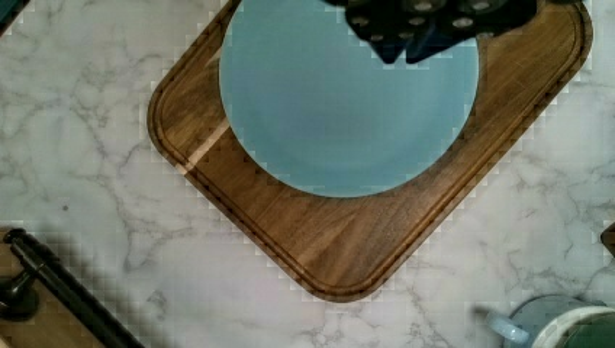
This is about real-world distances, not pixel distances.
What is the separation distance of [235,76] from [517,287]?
351mm

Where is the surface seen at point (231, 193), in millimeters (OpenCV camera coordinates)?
(-88, 25, 473)

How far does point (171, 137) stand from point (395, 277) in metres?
0.280

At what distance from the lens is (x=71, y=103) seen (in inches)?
20.19

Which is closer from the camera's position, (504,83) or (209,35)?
(504,83)

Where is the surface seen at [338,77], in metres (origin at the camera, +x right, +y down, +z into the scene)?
(0.025, -0.094, 0.456)

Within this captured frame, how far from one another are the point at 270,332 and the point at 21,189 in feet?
1.087

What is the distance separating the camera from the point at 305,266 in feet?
1.498

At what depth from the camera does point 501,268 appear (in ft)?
1.454

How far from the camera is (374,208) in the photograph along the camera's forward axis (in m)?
0.447

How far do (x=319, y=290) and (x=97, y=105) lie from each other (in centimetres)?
32.3

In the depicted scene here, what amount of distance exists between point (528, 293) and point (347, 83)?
27.4cm

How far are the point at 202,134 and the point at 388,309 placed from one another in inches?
10.50

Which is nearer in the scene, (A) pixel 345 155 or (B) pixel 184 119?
(A) pixel 345 155

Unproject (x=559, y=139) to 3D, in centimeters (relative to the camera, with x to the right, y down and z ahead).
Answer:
(24.2, -2.9, 44.4)

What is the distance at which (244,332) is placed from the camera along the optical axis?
1.548ft

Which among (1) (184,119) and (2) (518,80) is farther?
(1) (184,119)

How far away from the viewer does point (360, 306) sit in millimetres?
457

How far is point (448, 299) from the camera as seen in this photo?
0.448 metres

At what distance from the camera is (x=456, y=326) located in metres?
0.446

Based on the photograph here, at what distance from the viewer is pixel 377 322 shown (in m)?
0.455
